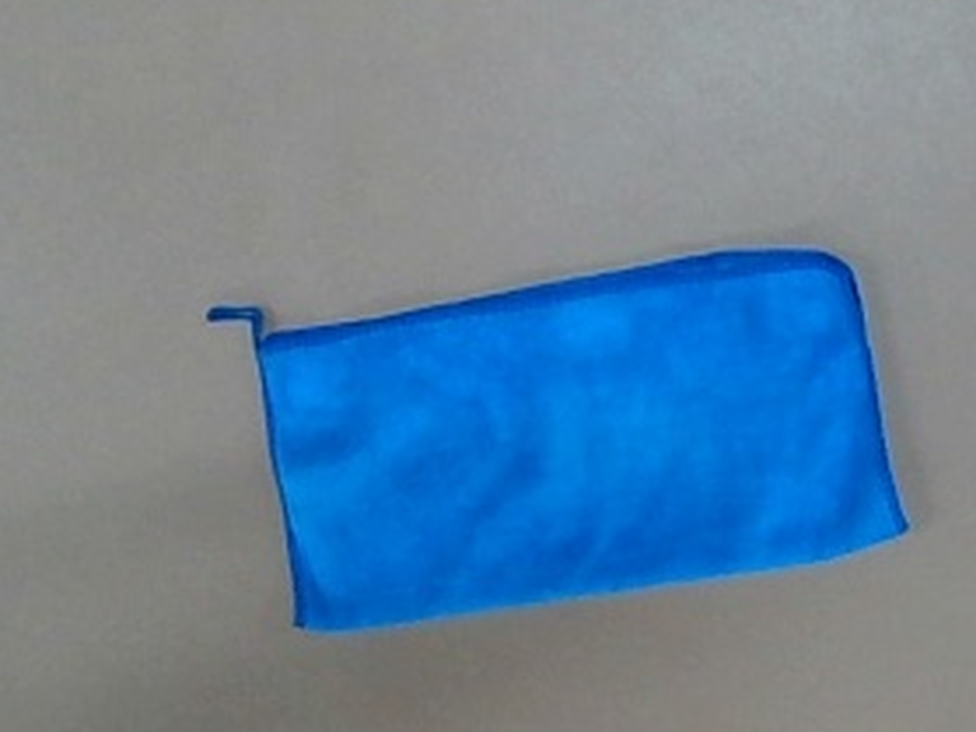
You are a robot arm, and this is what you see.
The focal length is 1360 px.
The cloth is approximately 5.8 inches in width.
The longest side of the cloth is approximately 11.3 inches.
